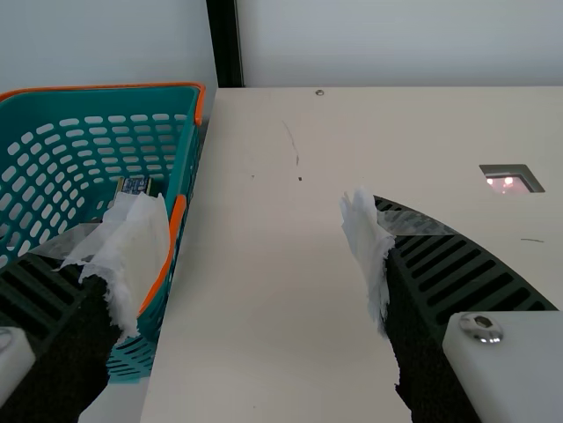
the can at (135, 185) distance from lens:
537 mm
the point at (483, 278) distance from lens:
82 mm
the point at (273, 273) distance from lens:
335 mm
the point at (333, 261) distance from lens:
343 mm
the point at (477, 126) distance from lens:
488 mm
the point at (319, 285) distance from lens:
327 mm
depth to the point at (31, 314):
76 mm
